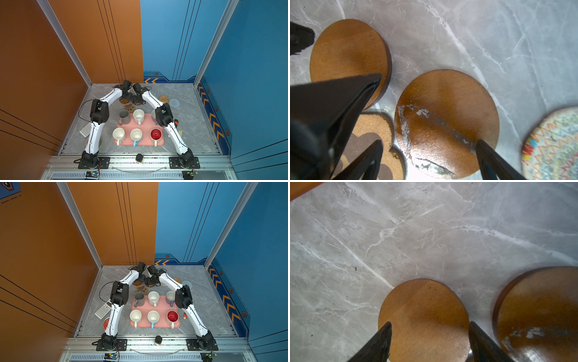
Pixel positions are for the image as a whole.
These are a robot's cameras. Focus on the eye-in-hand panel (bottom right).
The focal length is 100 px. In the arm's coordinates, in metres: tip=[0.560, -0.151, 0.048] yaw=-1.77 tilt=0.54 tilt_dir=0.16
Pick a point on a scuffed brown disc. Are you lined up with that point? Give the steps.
Scuffed brown disc: pixel (539, 306)
Where the gripper would land: (432, 320)
Error right in the image ≈ 0.098 m
Error up in the image ≈ 0.020 m
Image right, in the arm's axes = (cos(yaw), sin(yaw)) = (cos(-1.77), sin(-1.77)) = (-0.198, -0.980)
Image up, in the arm's axes = (-sin(yaw), cos(yaw)) = (0.980, -0.198)
Move = error right × image right + error up × image up = 0.098 × (-0.198, -0.980) + 0.020 × (0.980, -0.198) = (0.000, -0.100) m
New position = tip + move = (0.560, -0.151) + (0.000, -0.100) = (0.560, -0.251) m
Distance to move = √(0.000² + (-0.100)²) = 0.100 m
Lined up (within 0.02 m)? 0.100 ≥ 0.02, so no
